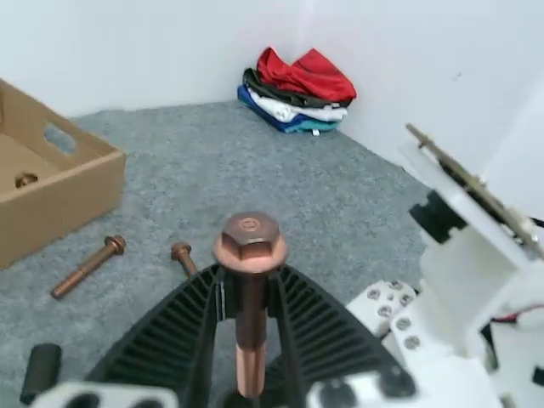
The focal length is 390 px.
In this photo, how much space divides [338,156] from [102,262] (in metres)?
0.368

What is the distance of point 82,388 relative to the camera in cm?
7.2

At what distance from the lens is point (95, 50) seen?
452 mm

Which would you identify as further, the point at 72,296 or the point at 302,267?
the point at 302,267

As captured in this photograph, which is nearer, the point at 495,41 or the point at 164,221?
the point at 164,221

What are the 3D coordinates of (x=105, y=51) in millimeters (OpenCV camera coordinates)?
(-188, -176, 460)

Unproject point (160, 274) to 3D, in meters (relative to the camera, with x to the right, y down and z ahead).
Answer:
(-0.079, 0.056, 0.295)

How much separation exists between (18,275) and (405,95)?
0.531m

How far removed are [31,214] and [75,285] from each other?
56 mm

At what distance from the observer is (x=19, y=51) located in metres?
0.397

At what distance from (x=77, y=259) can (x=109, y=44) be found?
29.9 centimetres

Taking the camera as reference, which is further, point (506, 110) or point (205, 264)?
point (506, 110)

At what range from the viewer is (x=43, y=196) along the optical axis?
0.855ft

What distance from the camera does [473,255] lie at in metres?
0.117

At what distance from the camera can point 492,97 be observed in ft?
1.635

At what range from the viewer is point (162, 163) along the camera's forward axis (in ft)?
1.240

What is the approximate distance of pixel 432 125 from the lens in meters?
0.560

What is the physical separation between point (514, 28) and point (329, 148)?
0.260 m

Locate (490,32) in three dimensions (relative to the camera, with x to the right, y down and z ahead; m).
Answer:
(0.279, -0.207, 0.477)

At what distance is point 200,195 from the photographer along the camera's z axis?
0.373 m

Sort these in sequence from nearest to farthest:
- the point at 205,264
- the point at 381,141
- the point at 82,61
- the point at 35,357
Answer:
the point at 35,357 → the point at 205,264 → the point at 82,61 → the point at 381,141

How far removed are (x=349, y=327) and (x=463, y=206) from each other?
45 millimetres

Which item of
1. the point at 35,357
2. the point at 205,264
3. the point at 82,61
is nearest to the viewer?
the point at 35,357
